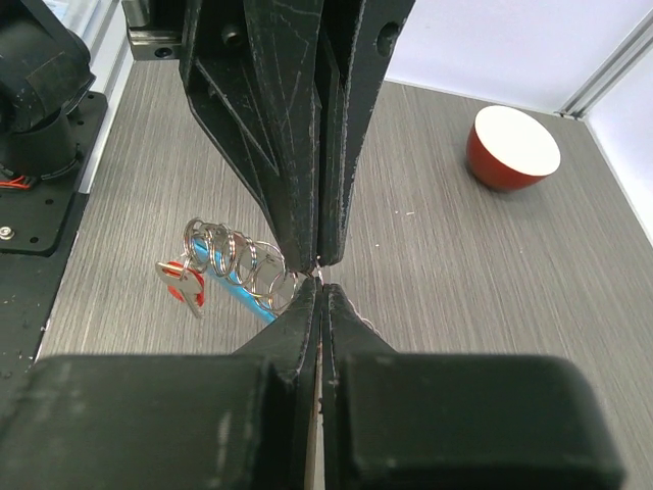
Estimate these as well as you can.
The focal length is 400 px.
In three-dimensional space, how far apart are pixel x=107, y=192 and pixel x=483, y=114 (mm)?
438 mm
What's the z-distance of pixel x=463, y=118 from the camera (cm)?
58.6 cm
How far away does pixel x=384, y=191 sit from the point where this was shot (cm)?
47.0 cm
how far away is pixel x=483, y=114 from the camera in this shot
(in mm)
499 mm
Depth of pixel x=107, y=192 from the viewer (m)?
0.379 m
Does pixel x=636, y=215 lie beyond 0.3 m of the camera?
yes
